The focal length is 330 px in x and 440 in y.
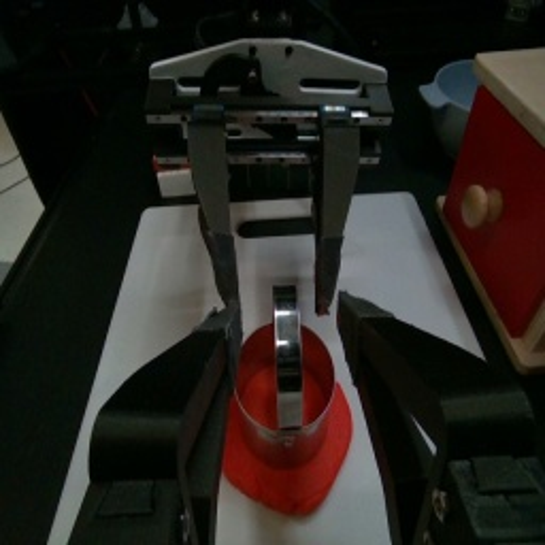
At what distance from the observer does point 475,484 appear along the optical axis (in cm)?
6.7

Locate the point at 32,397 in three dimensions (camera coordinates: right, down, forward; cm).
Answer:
(-16.4, 6.4, 22.8)

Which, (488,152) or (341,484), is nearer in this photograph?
(341,484)

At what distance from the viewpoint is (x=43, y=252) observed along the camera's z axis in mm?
314

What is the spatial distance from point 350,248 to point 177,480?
0.257 metres

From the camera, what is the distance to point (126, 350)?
0.813 ft

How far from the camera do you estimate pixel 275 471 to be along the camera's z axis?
0.191m

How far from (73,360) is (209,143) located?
0.161m

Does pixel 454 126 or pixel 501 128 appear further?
pixel 454 126

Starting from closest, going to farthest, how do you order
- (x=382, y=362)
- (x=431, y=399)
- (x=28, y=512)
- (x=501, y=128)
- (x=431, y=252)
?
(x=431, y=399) → (x=382, y=362) → (x=28, y=512) → (x=501, y=128) → (x=431, y=252)

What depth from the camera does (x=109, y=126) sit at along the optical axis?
45.8 centimetres

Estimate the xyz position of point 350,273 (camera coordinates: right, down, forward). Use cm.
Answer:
(6.8, 0.0, 28.6)

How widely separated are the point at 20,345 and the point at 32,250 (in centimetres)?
9.2

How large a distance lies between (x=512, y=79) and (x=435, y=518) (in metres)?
0.251

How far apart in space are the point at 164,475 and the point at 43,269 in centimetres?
29.6

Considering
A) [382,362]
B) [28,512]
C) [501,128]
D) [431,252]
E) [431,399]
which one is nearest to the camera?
[431,399]

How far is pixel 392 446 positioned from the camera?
4.15 inches

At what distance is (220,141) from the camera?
0.190 m

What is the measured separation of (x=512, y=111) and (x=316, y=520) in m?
0.234

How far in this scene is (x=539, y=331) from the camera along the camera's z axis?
0.716ft

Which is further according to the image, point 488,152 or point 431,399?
point 488,152

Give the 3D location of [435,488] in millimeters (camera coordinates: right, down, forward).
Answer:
(38, 37, 76)

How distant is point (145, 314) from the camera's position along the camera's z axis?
0.266m
